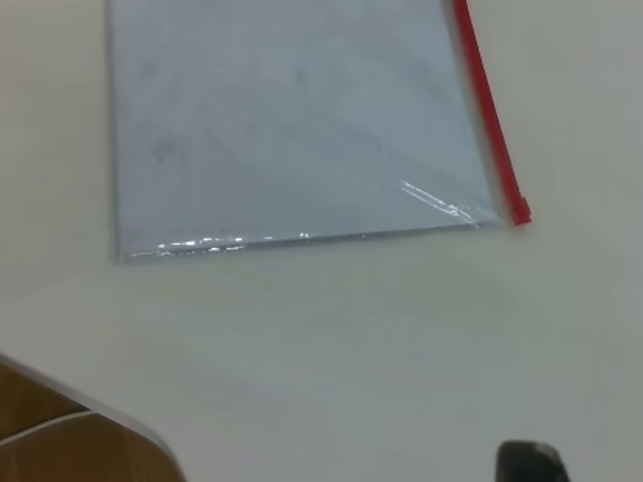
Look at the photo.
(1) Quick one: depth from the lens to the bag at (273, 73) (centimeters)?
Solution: In this image, the depth of the bag at (273, 73) is roughly 59.6 centimeters.
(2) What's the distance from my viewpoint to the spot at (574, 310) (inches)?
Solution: The spot at (574, 310) appears at a camera distance of 20.5 inches.
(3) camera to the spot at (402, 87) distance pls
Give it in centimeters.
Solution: Looking through the camera, the spot at (402, 87) is about 59.6 centimeters away.
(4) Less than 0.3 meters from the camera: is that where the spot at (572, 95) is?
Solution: no
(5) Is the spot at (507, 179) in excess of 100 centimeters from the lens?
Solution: no
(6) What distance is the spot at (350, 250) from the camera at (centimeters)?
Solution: The z-distance from the camera to the spot at (350, 250) is 53.4 centimeters.
